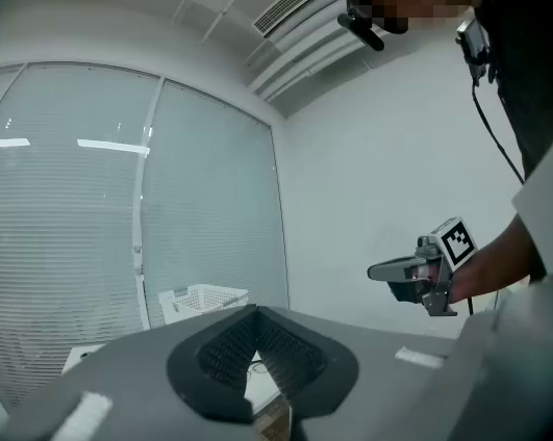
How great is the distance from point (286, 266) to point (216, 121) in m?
1.34

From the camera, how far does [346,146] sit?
44.70 inches

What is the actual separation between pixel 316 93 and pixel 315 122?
0.38m

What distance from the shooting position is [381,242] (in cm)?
96.0

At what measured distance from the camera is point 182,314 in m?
0.49

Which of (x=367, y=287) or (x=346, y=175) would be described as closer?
(x=367, y=287)

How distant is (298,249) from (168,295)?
1.01 meters

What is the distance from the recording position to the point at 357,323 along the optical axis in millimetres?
1000

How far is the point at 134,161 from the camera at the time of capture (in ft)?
2.04

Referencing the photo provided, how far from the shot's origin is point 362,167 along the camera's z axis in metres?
1.06

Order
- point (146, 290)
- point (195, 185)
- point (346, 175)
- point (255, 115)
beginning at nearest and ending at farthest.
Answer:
point (146, 290)
point (195, 185)
point (346, 175)
point (255, 115)

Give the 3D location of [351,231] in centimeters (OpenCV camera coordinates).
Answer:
(53.5, 7.3, 108.2)

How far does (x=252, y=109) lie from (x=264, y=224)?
3.652ft

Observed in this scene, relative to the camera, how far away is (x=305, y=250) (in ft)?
4.18

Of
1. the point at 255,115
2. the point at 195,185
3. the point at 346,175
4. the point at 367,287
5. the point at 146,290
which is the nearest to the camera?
the point at 146,290

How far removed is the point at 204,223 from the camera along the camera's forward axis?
0.88 meters

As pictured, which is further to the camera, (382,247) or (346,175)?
(346,175)

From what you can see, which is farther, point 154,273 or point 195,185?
point 195,185

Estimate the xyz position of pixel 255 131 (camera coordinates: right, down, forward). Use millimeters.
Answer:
(-175, -825, 1344)

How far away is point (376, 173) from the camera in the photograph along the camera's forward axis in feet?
3.30

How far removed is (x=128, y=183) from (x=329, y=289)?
4.858 feet

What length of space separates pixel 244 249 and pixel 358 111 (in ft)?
4.57

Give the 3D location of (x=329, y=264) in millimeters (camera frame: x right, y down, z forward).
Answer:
(410, 332, 1155)
